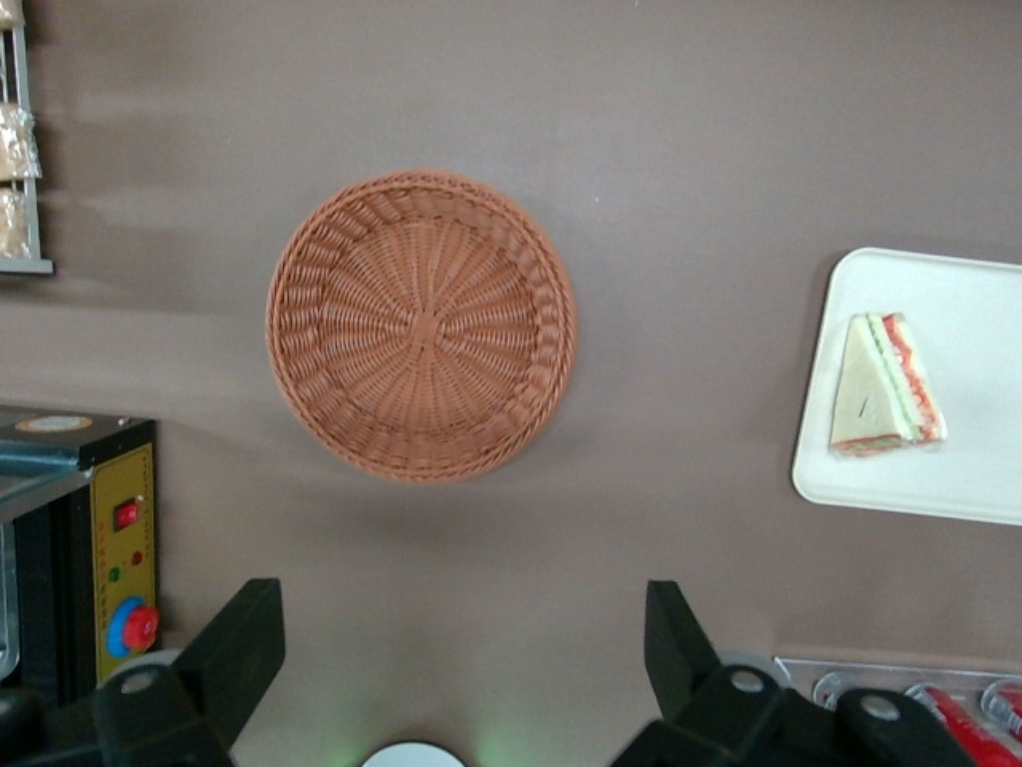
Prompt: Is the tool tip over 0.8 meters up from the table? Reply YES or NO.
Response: NO

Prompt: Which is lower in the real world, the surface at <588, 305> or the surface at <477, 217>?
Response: the surface at <588, 305>

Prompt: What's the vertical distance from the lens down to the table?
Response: 0.637 meters

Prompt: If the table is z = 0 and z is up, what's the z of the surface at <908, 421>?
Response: 0.101 meters

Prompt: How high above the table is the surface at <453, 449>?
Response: 0.032 meters

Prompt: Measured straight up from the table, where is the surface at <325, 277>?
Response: 0.017 meters

